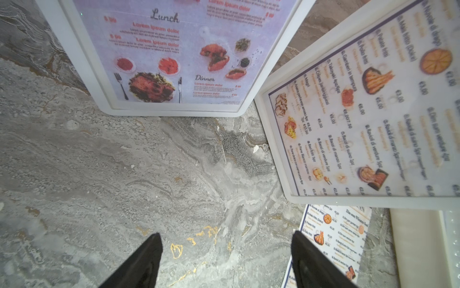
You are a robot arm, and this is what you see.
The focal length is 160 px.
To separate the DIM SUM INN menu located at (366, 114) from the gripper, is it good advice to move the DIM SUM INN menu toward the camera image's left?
No

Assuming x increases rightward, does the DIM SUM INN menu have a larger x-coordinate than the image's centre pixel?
Yes

